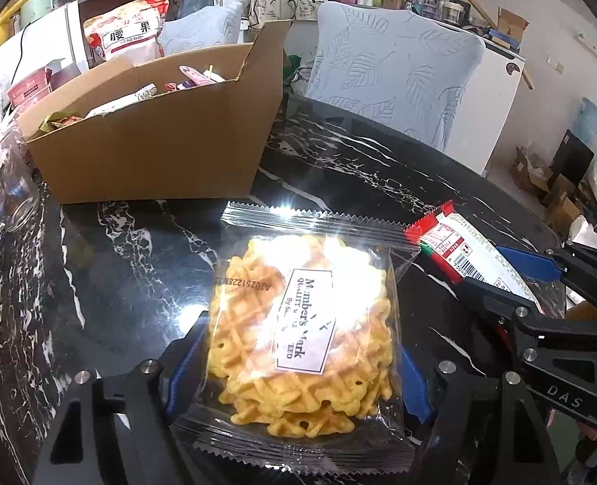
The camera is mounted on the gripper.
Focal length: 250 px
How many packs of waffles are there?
One
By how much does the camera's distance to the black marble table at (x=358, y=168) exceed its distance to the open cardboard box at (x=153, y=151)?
The range offset of the black marble table at (x=358, y=168) beyond the open cardboard box at (x=153, y=151) is 6.8 cm.
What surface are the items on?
A glossy black table with white veins
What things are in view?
Packaged waffles, a red and white packet, cardboard boxes, covered chairs, gripper jaws
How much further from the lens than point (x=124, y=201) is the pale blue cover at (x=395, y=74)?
The front-to-back separation from point (x=124, y=201) back to the pale blue cover at (x=395, y=74) is 28.9 cm.
